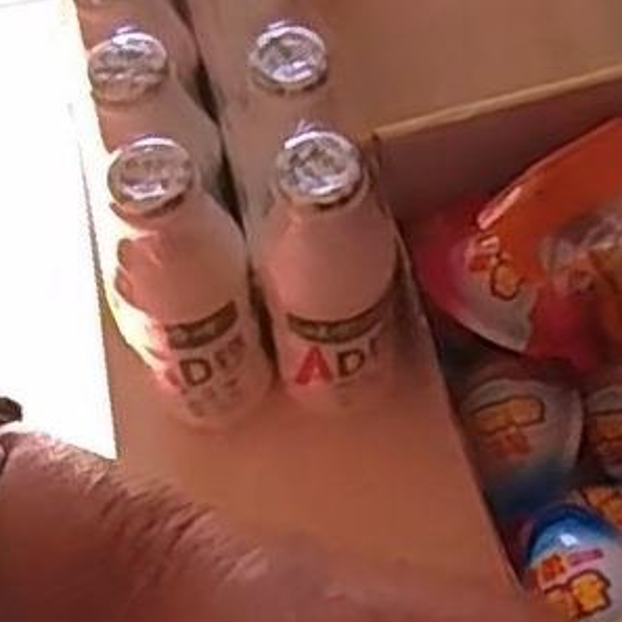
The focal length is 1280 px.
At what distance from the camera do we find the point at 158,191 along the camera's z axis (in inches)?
16.93

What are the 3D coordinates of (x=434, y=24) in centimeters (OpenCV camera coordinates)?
(6.6, -15.3, 67.5)

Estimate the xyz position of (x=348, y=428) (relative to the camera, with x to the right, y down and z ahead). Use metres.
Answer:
(0.016, 0.048, 0.545)

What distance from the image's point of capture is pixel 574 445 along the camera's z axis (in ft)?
1.606

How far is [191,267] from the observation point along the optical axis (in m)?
0.453

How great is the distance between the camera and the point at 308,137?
438 mm

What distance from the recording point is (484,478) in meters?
0.489

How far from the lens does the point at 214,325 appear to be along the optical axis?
0.476 meters

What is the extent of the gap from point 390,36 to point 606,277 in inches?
10.50

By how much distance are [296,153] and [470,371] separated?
128mm

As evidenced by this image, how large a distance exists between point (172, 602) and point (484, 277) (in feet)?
0.731

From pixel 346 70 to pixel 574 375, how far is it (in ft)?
0.857

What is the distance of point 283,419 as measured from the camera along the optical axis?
0.547m

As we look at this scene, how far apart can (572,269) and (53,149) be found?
1512mm

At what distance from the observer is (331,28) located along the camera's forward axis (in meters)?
0.682

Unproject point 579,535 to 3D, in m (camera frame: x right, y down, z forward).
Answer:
(0.091, 0.075, 0.448)

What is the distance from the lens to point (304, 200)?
430 millimetres
